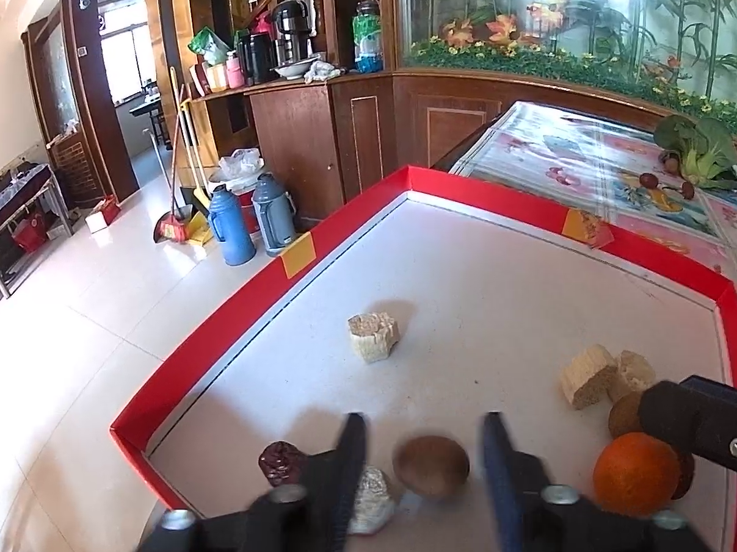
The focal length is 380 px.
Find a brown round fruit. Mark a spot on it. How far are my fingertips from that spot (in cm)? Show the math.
Where the fingertips would meet: at (421, 428), depth ≈ 13.1 cm
Brown round fruit: at (430, 466), depth ≈ 11.6 cm
Ahead = object depth − fingertip depth = 11.6 − 13.1 = -1.5 cm
Right of the fingertips ≈ 0.3 cm
Down from the fingertips ≈ 0.9 cm
Straight-line distance = √(ahead² + right² + down²) = √((-1.5)² + 0.3² + 0.9²) = 1.8 cm
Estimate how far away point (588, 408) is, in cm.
15.7
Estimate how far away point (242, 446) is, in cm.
14.1
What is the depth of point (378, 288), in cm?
20.8
